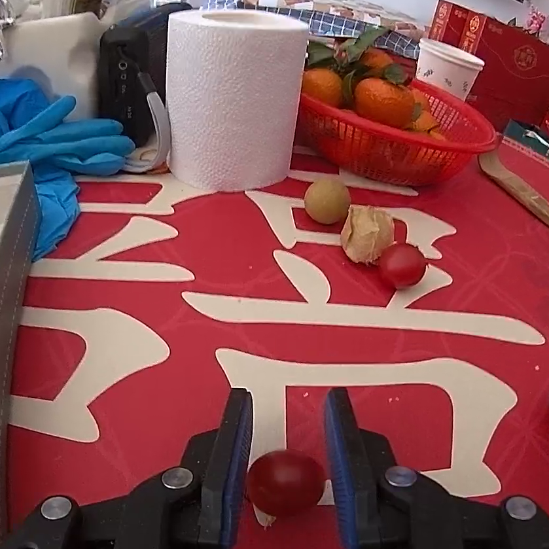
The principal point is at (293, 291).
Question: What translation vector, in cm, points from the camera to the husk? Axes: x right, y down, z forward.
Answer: (3.9, -3.1, 18.9)

